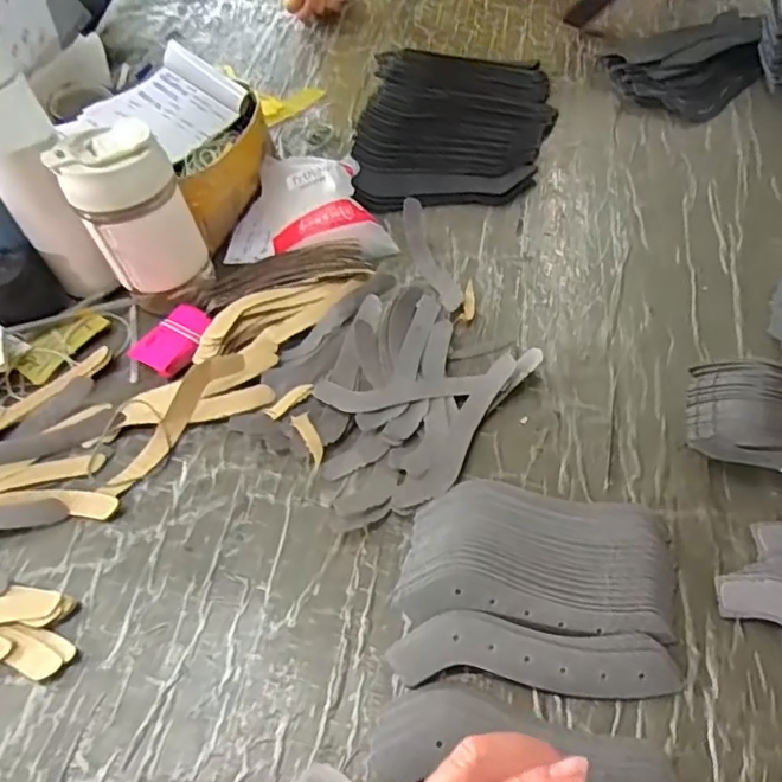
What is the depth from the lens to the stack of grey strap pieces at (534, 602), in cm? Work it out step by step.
Edges: (395, 589), (676, 589)
Actual size across the view ≈ 18.1 cm
Size in the image = 676 − 395 = 281 px
Focal length ≈ 660 px
Distance = focal length × actual size / size in the image = 660 × 18.1 / 281 = 42.5 cm
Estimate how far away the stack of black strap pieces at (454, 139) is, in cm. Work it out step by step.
Edges: (355, 127), (553, 127)
Actual size across the view ≈ 22.5 cm
Size in the image = 553 − 355 = 198 px
Distance = focal length × actual size / size in the image = 660 × 22.5 / 198 = 75.0 cm
